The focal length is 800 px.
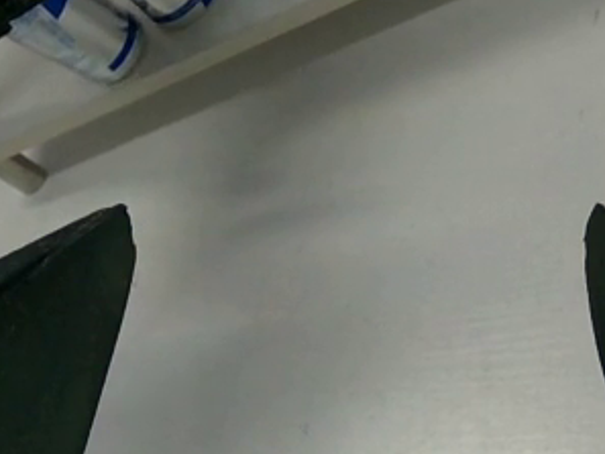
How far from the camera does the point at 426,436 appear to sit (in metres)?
0.390

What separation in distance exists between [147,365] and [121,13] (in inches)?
8.71

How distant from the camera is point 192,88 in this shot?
1.962 ft

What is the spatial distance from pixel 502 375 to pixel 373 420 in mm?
69

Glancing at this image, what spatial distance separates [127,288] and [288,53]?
42.7cm

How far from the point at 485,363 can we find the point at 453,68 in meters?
0.185

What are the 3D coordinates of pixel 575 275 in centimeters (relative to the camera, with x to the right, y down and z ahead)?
(13.3, 2.4, 38.2)

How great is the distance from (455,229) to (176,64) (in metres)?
0.213

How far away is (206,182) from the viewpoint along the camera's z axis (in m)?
0.546

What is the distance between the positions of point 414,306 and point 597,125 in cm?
13.6

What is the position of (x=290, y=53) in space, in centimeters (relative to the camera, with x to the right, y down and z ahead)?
(-0.8, -12.2, 55.8)

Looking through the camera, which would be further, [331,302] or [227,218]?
[227,218]

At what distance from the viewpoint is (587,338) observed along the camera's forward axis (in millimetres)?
367

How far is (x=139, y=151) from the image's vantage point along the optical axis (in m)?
0.596

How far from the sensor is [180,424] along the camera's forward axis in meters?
0.471

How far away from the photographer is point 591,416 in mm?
353

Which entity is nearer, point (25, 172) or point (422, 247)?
point (422, 247)

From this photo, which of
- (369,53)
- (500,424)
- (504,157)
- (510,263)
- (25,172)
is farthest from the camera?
(25,172)

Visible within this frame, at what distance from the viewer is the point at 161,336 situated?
50.7cm

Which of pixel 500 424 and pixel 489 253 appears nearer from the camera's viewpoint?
pixel 500 424

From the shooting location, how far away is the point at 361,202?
470 millimetres

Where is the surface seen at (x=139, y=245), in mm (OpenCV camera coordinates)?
(-108, 11, 552)

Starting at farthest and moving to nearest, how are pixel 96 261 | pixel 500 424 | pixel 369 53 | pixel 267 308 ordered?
pixel 369 53 > pixel 267 308 > pixel 500 424 > pixel 96 261
